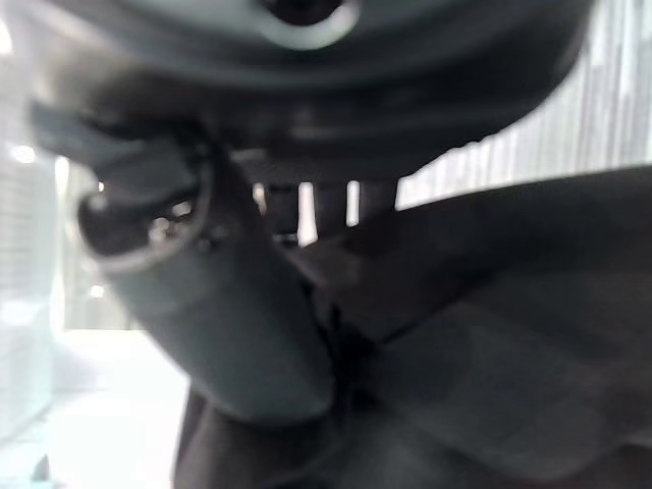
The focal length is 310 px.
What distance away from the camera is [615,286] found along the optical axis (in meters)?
0.085

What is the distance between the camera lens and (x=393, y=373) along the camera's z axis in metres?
0.084

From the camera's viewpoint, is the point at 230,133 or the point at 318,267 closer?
the point at 230,133

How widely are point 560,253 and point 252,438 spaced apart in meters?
0.101

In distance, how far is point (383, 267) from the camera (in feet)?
0.318

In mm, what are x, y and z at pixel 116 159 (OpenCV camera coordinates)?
(-41, -19, 60)

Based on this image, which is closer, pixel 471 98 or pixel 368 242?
pixel 471 98

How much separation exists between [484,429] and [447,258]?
47 mm

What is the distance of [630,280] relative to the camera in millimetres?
85

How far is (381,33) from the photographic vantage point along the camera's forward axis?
5.6 centimetres

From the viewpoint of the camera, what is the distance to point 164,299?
64mm

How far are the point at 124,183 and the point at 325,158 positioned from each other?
49 mm

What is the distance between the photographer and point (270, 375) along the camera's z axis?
73mm

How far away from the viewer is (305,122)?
0.069 m

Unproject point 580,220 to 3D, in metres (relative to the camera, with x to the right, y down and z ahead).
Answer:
(0.084, -0.011, 0.102)

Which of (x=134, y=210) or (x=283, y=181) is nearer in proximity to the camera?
(x=134, y=210)

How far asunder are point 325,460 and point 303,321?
0.115 ft

